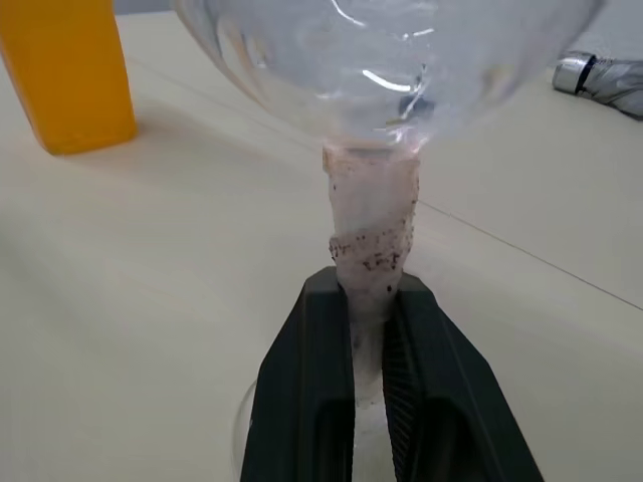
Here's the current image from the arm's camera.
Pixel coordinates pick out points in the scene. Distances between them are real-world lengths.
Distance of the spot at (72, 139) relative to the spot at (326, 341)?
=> around 247 mm
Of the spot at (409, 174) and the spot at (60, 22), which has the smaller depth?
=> the spot at (409, 174)
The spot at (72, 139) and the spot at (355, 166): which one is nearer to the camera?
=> the spot at (355, 166)
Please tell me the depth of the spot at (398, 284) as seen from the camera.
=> around 78 mm
